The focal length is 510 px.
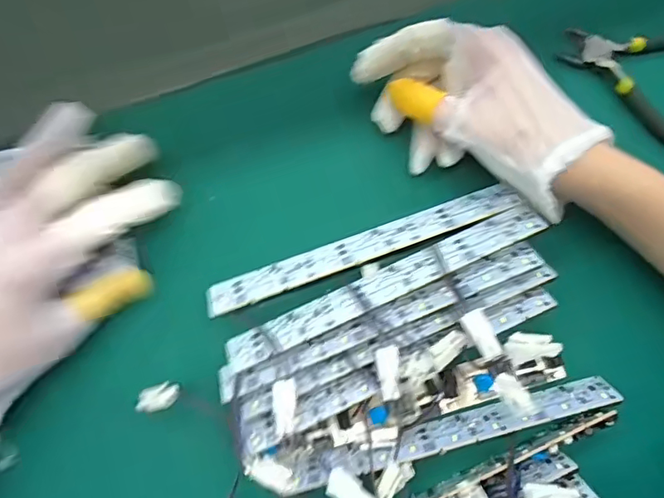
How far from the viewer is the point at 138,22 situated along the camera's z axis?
521mm

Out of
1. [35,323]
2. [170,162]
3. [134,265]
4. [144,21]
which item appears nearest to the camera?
[35,323]

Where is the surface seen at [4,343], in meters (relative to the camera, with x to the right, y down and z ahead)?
(-0.161, 0.047, 0.262)

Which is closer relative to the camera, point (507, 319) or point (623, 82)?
point (507, 319)

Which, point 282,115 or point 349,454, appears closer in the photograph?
point 349,454

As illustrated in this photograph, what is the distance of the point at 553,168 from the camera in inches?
10.09

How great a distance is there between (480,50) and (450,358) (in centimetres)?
16.5

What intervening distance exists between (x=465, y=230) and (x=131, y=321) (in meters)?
0.210

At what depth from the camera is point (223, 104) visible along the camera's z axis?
0.372 meters

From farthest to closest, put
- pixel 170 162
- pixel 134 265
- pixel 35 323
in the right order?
pixel 170 162, pixel 134 265, pixel 35 323

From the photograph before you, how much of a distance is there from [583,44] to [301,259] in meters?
0.232

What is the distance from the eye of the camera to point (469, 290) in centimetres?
28.6

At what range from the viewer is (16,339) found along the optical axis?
265mm

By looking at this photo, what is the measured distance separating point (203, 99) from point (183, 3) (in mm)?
225

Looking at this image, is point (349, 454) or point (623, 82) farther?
point (623, 82)

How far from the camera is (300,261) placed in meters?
0.306

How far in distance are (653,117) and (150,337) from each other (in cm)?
35.3

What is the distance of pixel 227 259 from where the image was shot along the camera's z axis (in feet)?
1.177

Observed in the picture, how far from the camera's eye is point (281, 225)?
374 mm

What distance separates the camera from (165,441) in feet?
1.133

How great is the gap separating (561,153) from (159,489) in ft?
1.062

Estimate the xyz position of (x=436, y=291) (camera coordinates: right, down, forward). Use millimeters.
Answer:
(61, 25, 293)

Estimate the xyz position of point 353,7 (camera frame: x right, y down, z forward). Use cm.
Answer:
(2.4, -25.4, 53.7)
